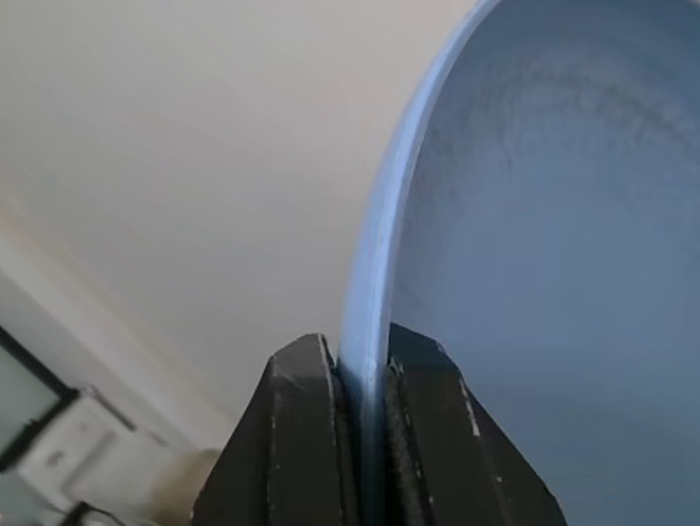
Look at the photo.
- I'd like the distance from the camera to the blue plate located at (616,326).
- The blue plate located at (616,326) sits about 16.2 cm away.
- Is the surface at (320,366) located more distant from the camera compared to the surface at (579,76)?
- No
